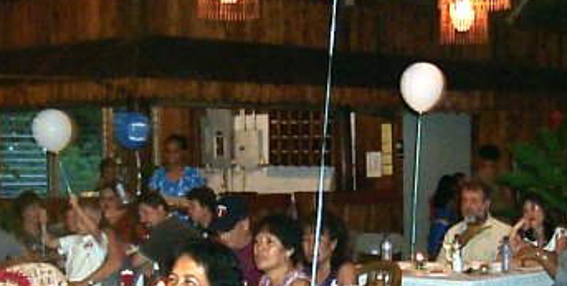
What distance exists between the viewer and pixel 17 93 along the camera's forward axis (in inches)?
533

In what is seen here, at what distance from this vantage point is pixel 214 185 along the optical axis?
13.8 metres

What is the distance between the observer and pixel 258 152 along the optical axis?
1432cm

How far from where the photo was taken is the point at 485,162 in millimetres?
11741

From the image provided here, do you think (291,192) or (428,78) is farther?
(291,192)

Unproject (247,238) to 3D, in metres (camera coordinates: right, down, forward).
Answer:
(-0.20, 0.53, 6.97)

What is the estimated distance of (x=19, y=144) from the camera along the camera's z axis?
1365 centimetres

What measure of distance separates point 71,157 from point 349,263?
312 inches

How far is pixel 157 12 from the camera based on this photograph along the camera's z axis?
12554 millimetres

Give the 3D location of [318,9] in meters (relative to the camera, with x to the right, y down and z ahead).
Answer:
(0.39, -1.51, 14.20)

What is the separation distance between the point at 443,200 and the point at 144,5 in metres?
3.55

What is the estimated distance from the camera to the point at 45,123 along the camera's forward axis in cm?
1035

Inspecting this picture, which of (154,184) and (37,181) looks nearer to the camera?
(154,184)

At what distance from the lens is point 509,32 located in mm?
16799

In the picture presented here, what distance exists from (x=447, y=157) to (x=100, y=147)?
4911mm

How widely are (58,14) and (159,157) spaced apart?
183cm

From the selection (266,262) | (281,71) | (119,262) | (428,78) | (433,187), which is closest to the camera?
(266,262)

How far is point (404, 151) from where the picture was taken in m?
15.6

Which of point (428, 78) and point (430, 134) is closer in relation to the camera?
point (428, 78)

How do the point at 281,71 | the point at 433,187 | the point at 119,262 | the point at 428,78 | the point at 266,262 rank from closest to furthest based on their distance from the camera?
the point at 266,262 → the point at 119,262 → the point at 428,78 → the point at 281,71 → the point at 433,187

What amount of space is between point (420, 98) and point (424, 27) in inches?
210

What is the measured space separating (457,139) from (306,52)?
3.37 meters

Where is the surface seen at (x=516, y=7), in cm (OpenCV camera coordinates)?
(301, -175, 1640)
